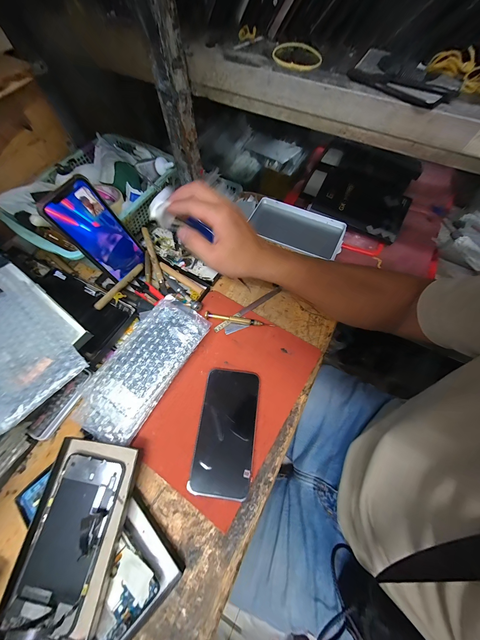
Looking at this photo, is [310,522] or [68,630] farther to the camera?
[310,522]

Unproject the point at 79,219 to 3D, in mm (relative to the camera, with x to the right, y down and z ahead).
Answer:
(-215, -134, 312)

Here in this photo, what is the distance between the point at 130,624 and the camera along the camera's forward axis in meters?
0.224

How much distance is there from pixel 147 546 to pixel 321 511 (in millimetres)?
281

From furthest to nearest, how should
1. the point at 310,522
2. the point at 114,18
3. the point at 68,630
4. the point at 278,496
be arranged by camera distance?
the point at 278,496
the point at 310,522
the point at 114,18
the point at 68,630

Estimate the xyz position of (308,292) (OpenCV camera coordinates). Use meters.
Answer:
(0.094, -0.037, 0.321)

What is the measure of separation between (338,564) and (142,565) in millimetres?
279

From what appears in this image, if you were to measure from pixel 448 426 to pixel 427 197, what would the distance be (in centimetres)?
48.2

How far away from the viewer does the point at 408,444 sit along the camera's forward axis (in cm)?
28.7

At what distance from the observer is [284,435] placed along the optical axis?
304mm

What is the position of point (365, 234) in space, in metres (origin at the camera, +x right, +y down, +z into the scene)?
(0.239, -0.162, 0.443)

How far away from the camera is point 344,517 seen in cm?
34.7

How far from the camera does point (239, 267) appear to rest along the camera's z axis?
0.293 meters

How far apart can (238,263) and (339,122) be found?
0.583ft

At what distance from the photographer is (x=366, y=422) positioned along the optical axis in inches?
17.05

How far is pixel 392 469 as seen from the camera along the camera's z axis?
0.980 ft

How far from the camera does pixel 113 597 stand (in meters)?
0.232

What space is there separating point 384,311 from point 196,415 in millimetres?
290

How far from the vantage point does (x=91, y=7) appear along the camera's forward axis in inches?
10.99

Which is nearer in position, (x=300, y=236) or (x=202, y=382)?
(x=202, y=382)

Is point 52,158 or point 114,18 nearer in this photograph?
point 114,18

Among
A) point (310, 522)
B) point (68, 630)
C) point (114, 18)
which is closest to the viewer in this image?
point (68, 630)

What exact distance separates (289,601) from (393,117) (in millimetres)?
628
